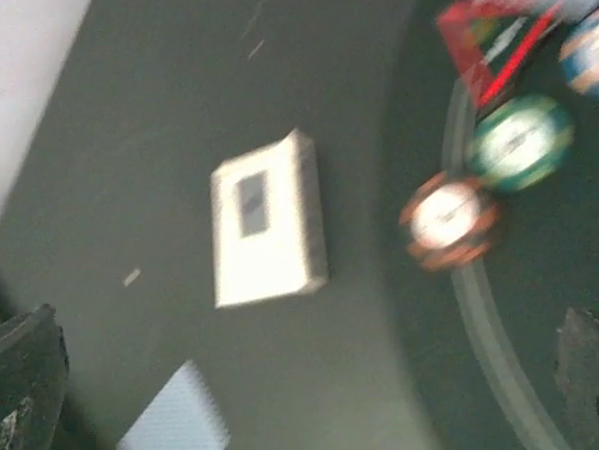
**If the white flat pack slides left in the image, does the sideways gap between it and the red-brown chip @ <452, 217> get smaller?**
no

**If a cloth is pulled across the picture starting from the left edge, which gets covered first: the white flat pack or the red-brown chip @ <452, 217>?**
the white flat pack

**When a scanner sweeps this picture from top to bottom, does it reach the green chip @ <522, 139> later than the white flat pack?**
no

